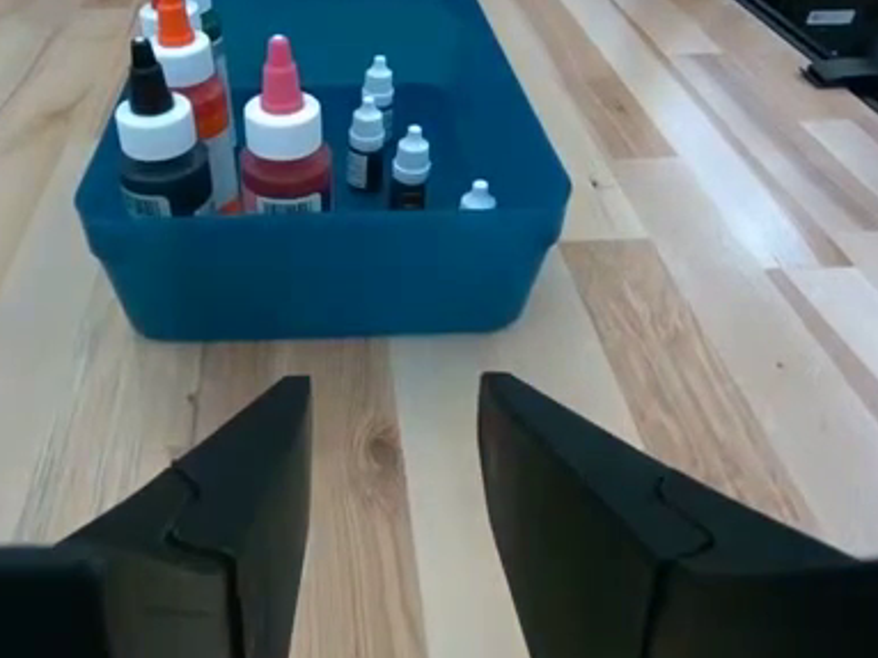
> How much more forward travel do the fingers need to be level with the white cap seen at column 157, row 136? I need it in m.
0.168
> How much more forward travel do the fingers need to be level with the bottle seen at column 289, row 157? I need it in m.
0.167
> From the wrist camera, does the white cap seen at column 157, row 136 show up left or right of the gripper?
left
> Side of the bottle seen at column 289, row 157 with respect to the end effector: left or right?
left
